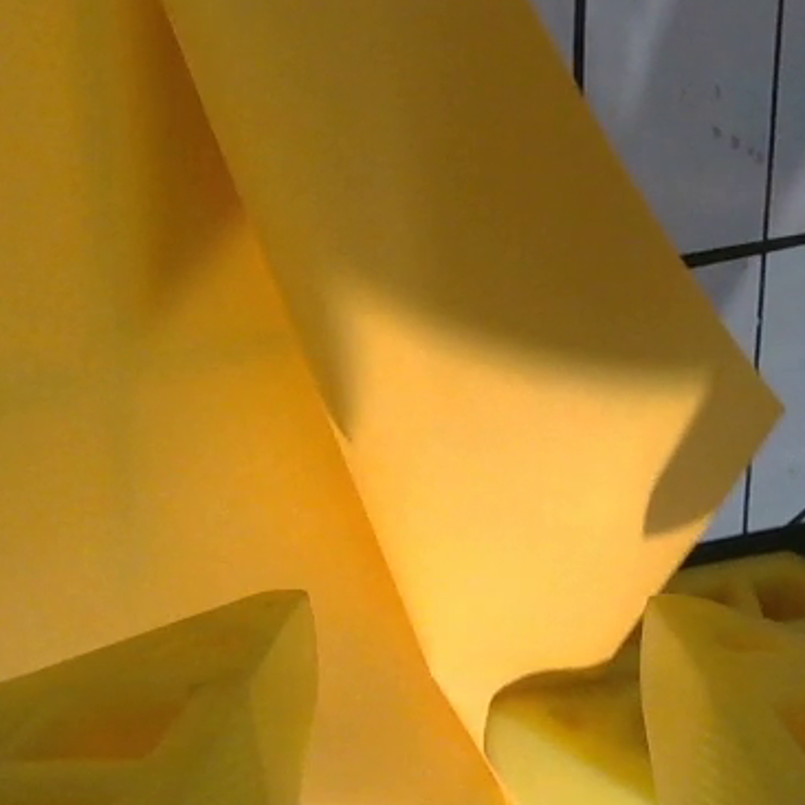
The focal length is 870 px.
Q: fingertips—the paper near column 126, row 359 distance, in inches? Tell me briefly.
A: The separation between the fingertips and the paper near column 126, row 359 measures 2 inches.
